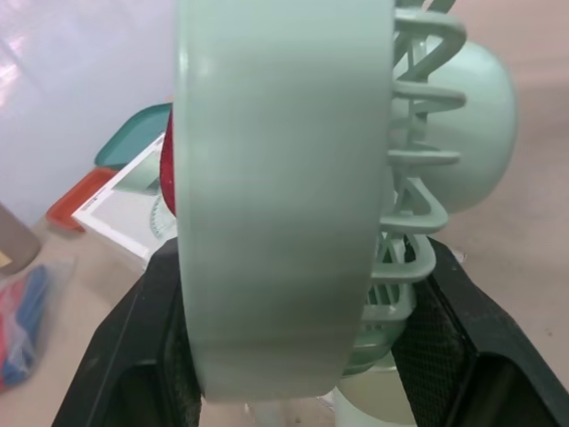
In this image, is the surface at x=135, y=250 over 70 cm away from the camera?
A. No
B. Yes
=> A
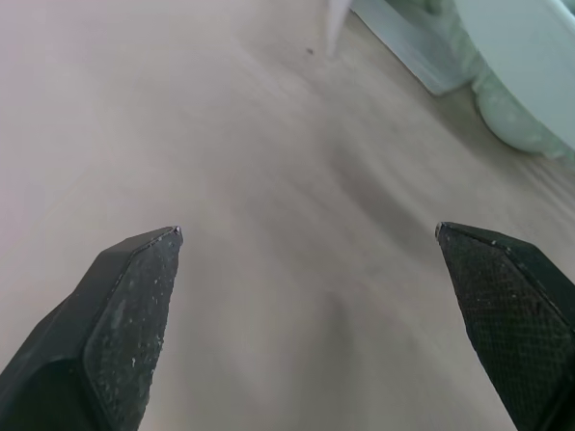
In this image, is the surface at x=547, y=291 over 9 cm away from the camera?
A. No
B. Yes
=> A
